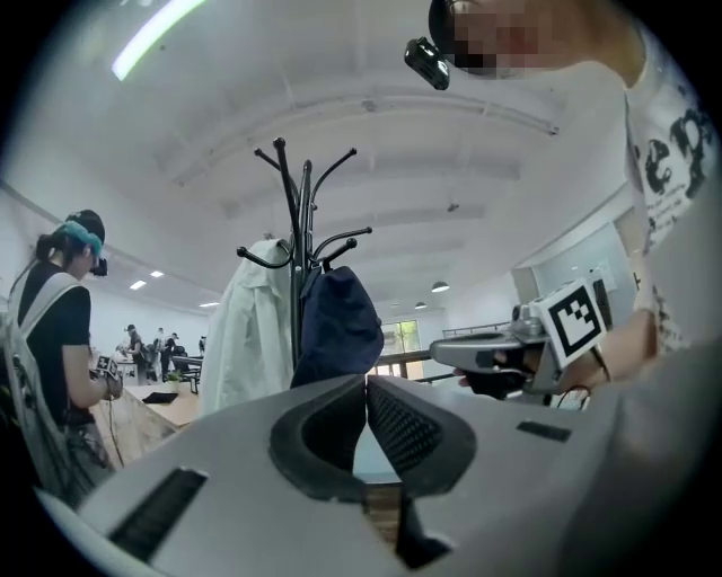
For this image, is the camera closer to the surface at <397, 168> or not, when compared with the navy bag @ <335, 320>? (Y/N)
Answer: N.
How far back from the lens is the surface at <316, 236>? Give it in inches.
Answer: Depth: 155.5 in.
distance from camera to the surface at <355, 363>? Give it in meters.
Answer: It's about 0.254 m away.
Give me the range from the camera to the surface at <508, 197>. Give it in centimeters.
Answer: Around 285.7 cm.
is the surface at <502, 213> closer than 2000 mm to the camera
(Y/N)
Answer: N.
